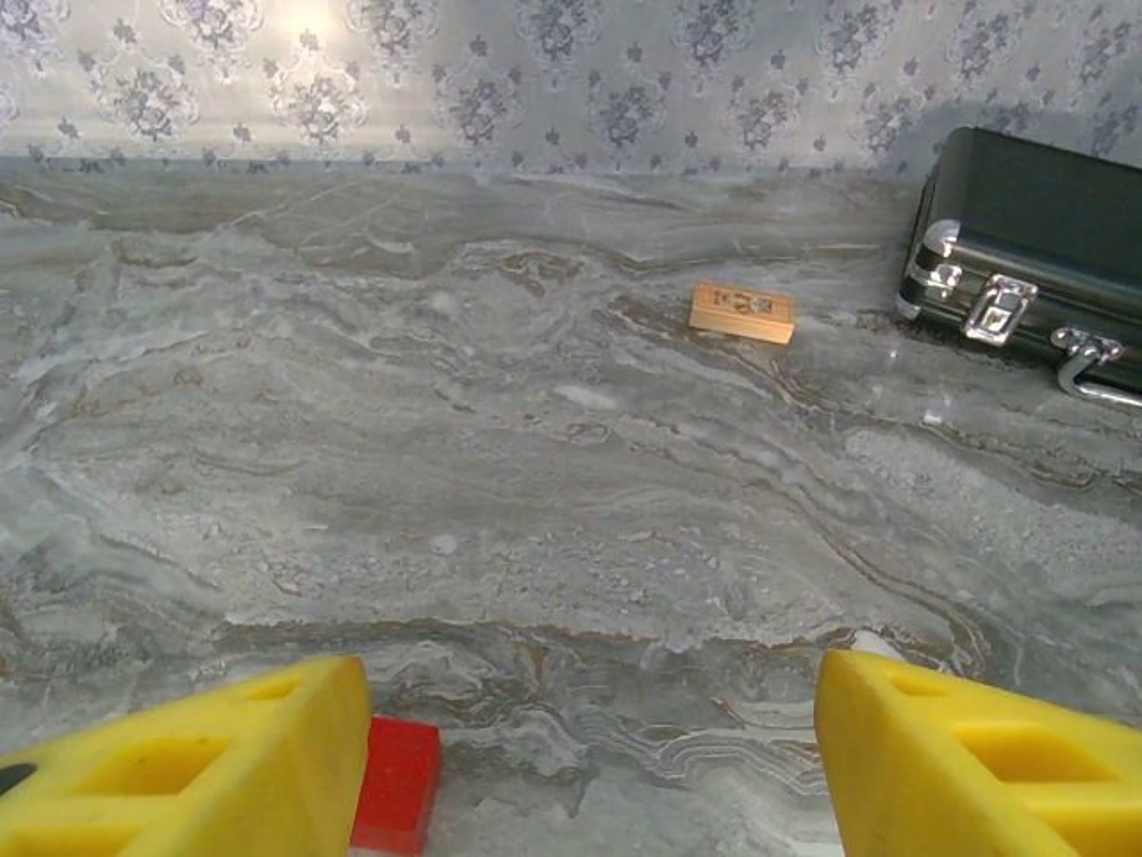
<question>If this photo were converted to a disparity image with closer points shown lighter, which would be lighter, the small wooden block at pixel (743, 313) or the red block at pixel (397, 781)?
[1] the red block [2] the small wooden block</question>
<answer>[1] the red block</answer>
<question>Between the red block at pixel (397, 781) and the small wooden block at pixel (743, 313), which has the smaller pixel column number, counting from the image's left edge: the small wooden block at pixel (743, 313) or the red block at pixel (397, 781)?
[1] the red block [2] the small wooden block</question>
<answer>[1] the red block</answer>
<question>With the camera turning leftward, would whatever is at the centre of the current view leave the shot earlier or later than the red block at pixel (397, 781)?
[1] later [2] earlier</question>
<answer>[2] earlier</answer>
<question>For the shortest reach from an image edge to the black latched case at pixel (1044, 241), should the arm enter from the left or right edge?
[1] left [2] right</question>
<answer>[2] right</answer>
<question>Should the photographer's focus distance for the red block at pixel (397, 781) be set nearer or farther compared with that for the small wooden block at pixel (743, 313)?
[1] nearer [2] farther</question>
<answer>[1] nearer</answer>
